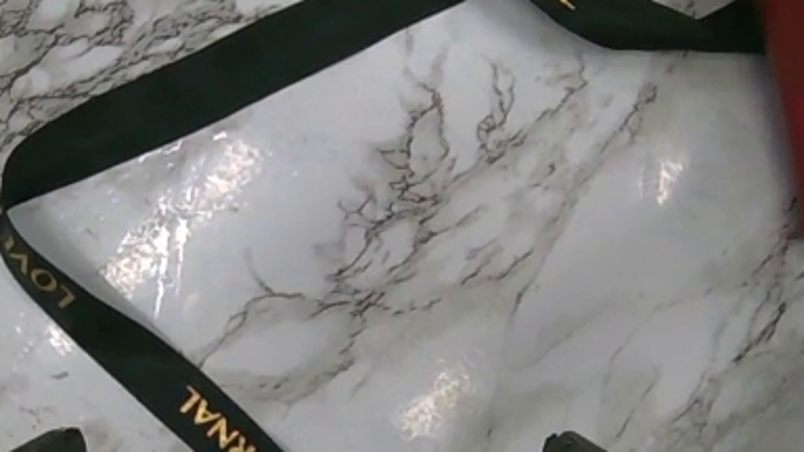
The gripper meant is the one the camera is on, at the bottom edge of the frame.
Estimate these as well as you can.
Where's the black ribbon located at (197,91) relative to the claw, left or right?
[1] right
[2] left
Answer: [2]
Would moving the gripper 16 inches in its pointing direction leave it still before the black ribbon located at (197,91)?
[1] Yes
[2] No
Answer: [2]
